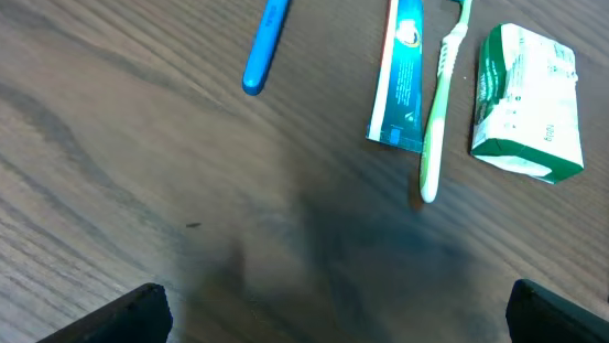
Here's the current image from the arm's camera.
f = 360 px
Does the toothpaste tube at (404, 67) come before or after the image centre in a right-to-left scan?
Answer:
before
If the robot kept only the right half of the image, would the green toothbrush at (443, 85) still be visible?
Answer:
yes
Would a sideways shift to the camera's left take the gripper away from or toward the green toothbrush at (443, 85)?
Answer:
away from
Quick one: tapping the toothpaste tube at (404, 67) to move it nearer the green-white packet at (528, 103). left or right side, as seen in the image?
Answer:
left
If a scanner moves across this frame right to left, which of the blue razor at (270, 34) or the green-white packet at (528, 103) gets scanned earlier?
Answer:
the green-white packet
